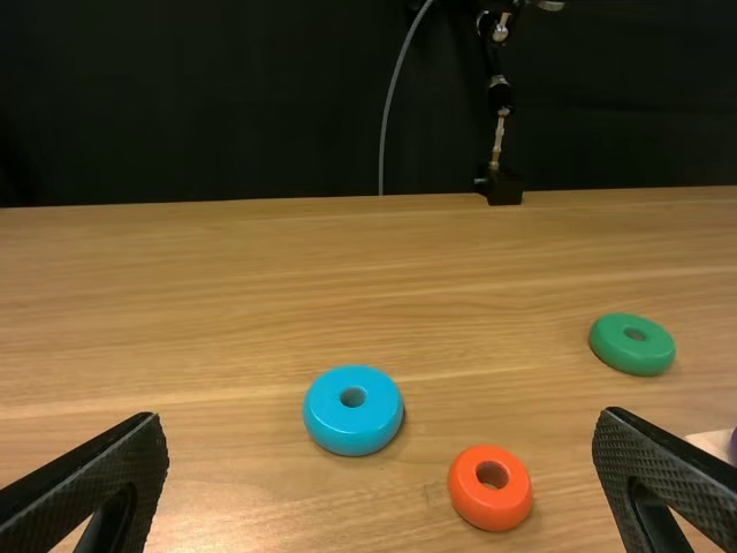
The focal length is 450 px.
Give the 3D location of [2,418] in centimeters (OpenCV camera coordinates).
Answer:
(-23.1, 9.0, 27.9)

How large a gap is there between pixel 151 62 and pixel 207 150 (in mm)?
128

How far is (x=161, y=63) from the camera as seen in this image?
1.919 ft

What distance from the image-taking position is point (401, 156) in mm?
694

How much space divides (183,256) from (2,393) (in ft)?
0.652

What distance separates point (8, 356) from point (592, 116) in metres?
0.799

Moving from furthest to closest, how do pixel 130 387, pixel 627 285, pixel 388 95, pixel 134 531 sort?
pixel 388 95 > pixel 627 285 > pixel 130 387 > pixel 134 531

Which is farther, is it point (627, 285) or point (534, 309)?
point (627, 285)

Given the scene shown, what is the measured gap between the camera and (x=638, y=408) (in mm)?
299

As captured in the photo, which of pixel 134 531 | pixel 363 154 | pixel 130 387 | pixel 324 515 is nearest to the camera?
pixel 134 531

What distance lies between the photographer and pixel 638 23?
66.0 centimetres

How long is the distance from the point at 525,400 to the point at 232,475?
19.1 centimetres

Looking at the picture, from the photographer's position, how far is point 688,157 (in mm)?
773

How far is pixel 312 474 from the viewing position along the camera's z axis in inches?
9.90

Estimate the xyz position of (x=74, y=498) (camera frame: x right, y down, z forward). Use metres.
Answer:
(-0.041, 0.031, 0.061)

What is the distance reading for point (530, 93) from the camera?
691mm

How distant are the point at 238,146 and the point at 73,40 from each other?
0.231m

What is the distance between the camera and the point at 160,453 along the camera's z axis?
8.0 centimetres

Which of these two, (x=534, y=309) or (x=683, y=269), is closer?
(x=534, y=309)

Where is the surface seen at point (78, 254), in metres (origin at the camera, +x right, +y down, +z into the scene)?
(-0.303, -0.021, 0.460)

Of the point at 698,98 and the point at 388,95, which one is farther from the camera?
the point at 698,98

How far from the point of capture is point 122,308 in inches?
15.02

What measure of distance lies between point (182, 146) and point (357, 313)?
16.68 inches
